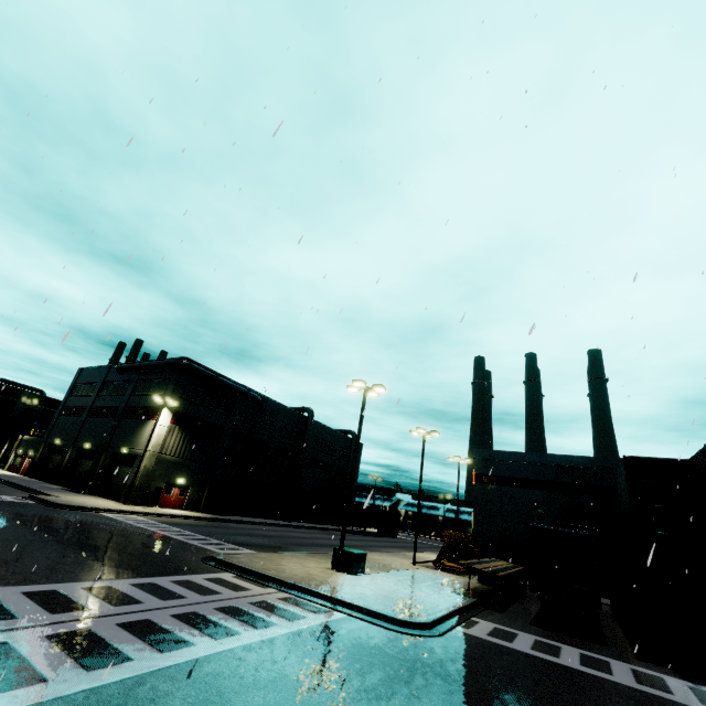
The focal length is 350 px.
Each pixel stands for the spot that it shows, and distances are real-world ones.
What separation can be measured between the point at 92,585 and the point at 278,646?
6.19 metres

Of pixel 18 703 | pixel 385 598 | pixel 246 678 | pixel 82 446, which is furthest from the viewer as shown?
pixel 82 446

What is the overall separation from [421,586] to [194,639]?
44.6 ft

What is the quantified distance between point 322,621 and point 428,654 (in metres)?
3.20

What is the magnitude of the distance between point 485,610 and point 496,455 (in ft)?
70.8

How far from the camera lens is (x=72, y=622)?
7.75 meters

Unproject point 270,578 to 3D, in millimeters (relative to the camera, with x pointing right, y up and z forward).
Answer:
(-3307, -9077, 14203)

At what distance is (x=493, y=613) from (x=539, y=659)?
576cm

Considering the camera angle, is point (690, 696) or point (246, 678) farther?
point (690, 696)

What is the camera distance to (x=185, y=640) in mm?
7887

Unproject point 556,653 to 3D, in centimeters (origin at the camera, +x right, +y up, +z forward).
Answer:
(681, -1005, 1180)

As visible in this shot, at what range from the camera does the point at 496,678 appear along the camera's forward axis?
8836 mm

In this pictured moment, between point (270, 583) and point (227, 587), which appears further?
point (270, 583)

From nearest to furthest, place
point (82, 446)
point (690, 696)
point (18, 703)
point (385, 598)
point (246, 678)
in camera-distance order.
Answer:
point (18, 703) < point (246, 678) < point (690, 696) < point (385, 598) < point (82, 446)

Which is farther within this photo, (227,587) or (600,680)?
(227,587)

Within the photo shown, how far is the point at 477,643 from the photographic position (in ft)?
37.2

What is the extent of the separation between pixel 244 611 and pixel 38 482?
43161 mm

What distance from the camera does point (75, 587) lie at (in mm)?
9922

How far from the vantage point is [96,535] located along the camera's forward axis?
17.6 meters

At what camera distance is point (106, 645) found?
7.02 metres

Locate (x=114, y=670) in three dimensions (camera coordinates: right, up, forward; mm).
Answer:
(-4215, -5598, 6230)

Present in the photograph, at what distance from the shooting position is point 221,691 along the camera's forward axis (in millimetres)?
6180

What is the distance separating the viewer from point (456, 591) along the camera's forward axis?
18.4m
